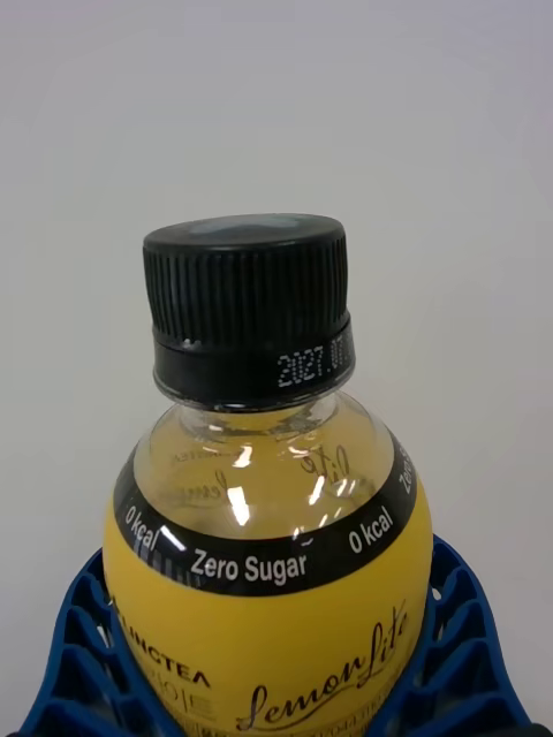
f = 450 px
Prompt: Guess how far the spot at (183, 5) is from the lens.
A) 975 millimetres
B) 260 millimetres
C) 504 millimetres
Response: B) 260 millimetres

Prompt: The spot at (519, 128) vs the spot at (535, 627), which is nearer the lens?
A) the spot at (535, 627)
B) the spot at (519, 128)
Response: A) the spot at (535, 627)

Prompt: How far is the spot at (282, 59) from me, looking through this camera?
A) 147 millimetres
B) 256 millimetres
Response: B) 256 millimetres

